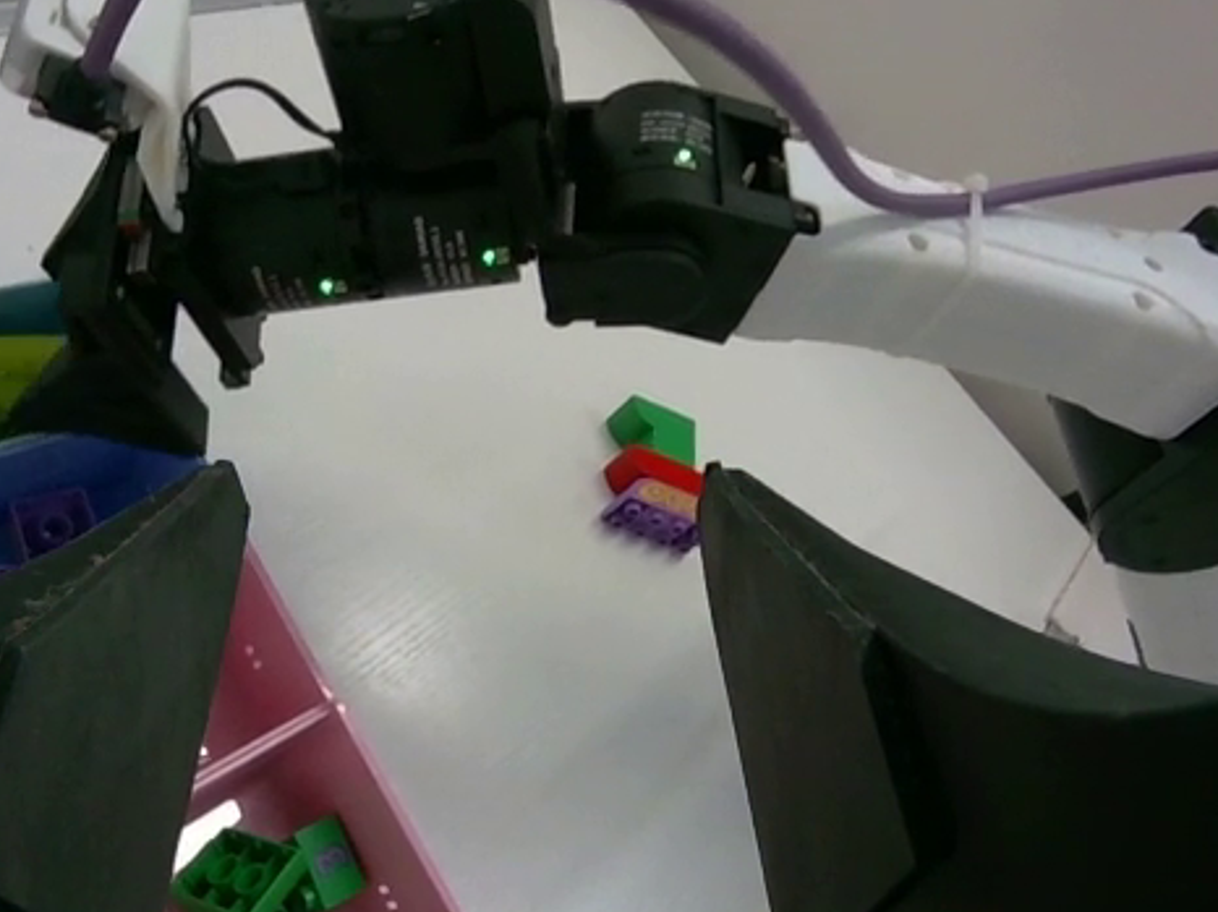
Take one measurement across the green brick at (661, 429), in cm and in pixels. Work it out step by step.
Physical size ≈ 5.5 cm
Opposite edges: (611, 415), (694, 439)
Size in the image = sqrt((694 - 611)^2 + (439 - 415)^2) = 86 px
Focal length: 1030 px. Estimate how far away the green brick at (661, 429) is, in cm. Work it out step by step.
Depth = focal length * physical size / size in the image = 1030 * 5.5 / 86 = 65.9 cm
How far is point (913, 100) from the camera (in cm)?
90.9
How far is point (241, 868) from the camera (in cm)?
39.3
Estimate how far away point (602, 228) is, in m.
0.326
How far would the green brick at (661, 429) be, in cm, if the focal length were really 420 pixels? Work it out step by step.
Depth = focal length * physical size / size in the image = 420 * 5.5 / 86 = 26.9 cm
